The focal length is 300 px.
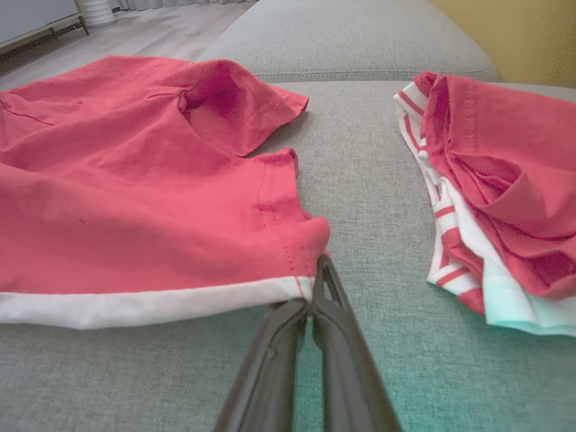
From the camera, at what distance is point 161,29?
7.970 ft

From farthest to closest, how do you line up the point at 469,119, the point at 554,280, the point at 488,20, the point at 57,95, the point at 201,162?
1. the point at 488,20
2. the point at 57,95
3. the point at 201,162
4. the point at 469,119
5. the point at 554,280

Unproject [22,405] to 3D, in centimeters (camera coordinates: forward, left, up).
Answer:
(11.2, 10.6, -7.5)

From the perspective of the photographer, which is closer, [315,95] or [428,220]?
[428,220]

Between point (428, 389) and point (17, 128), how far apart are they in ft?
0.923

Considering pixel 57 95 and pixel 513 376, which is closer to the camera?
pixel 513 376

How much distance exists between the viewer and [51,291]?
0.132 meters

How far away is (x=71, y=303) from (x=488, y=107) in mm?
222

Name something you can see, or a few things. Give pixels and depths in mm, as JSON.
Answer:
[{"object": "garment", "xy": [101, 179], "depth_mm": 171}]

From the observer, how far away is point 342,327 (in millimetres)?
70

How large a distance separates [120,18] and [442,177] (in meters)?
3.751

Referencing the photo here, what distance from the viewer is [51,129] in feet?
0.620

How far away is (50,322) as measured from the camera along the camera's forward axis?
0.127 metres

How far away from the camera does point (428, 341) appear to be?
0.114 meters

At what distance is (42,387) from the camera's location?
0.117 m

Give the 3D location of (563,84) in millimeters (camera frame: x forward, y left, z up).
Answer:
(413, -407, 196)

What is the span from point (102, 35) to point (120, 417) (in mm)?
3126

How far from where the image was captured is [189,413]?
0.105 metres
